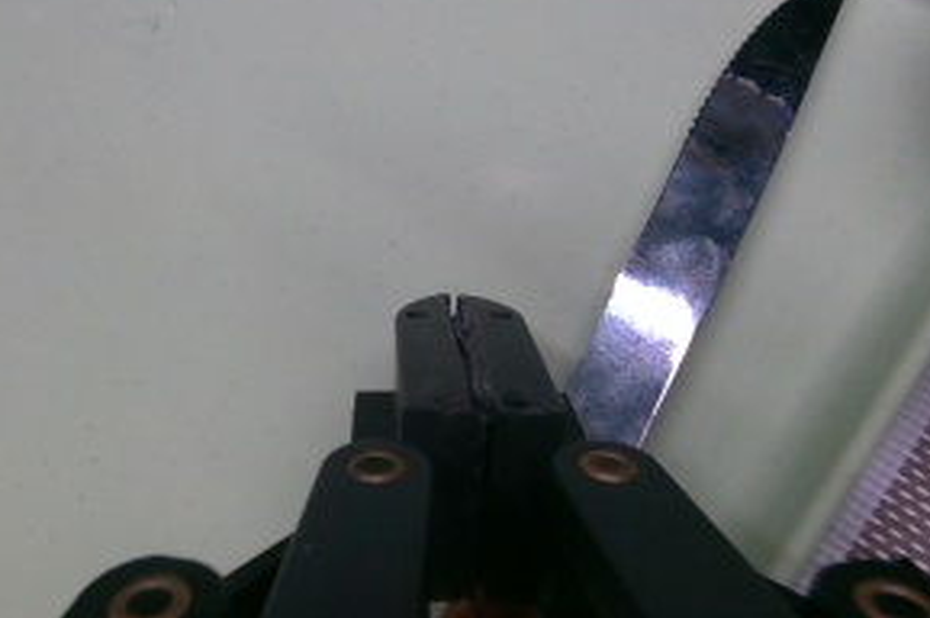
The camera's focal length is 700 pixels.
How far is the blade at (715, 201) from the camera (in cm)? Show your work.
True size ≈ 1.4 cm
Opposite edges: (669, 178), (747, 217)
Size in pixels = √((747 - 669)² + (217 - 178)²) = 87 px
Depth = focal length × true size / size in pixels = 700 × 1.4 / 87 = 11.3 cm
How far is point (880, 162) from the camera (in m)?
0.12
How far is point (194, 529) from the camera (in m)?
0.11
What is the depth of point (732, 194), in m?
0.12
